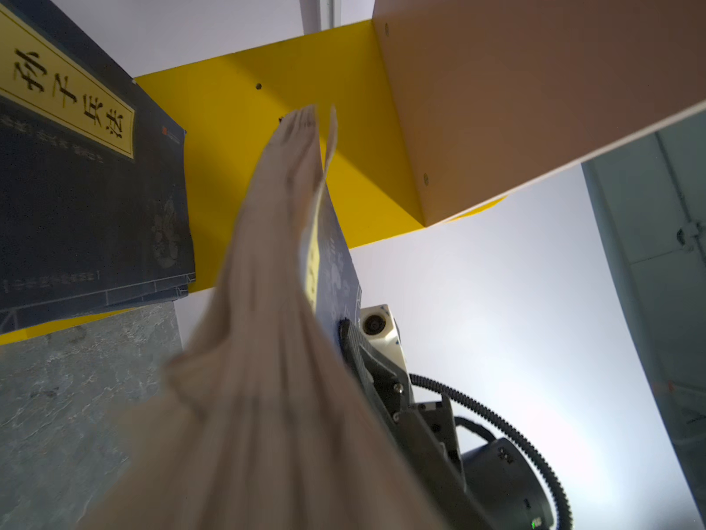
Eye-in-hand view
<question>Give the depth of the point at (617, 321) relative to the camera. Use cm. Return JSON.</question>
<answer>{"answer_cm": 71.0}</answer>
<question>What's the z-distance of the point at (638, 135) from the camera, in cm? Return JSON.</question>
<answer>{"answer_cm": 9.8}</answer>
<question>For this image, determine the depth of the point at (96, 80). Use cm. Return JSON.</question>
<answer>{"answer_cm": 15.5}</answer>
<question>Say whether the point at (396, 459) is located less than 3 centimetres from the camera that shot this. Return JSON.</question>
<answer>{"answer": false}</answer>
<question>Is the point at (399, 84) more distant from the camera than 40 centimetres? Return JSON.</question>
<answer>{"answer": false}</answer>
